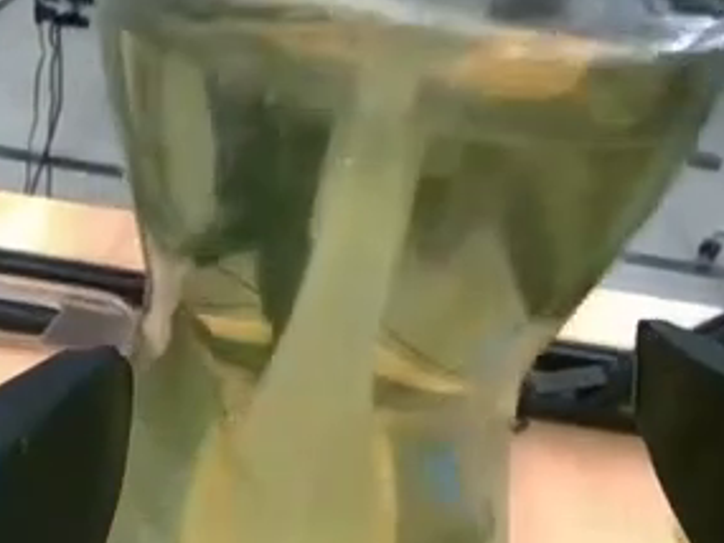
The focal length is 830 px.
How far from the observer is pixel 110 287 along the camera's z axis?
0.586 meters

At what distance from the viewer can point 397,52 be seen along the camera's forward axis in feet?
0.232

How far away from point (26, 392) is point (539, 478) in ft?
1.607

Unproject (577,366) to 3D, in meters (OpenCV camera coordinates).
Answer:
(0.150, 0.066, 0.597)

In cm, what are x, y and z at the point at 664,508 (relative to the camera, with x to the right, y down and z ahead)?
(18.7, 14.7, 53.8)

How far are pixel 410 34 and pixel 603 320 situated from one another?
2.061 ft

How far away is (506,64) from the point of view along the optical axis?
0.235ft

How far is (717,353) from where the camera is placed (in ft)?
0.320

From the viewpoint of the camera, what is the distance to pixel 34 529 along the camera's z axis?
0.077 m

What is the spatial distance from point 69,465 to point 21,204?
0.643 meters

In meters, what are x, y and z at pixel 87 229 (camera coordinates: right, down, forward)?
(-0.225, -0.034, 0.655)

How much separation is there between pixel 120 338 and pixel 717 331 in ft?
1.299

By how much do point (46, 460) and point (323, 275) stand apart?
33 millimetres

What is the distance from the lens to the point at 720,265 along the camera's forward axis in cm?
244.2

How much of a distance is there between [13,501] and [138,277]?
545mm

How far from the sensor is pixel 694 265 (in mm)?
2416

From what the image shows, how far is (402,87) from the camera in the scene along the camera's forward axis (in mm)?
72

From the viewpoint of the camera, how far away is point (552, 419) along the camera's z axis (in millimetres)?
584
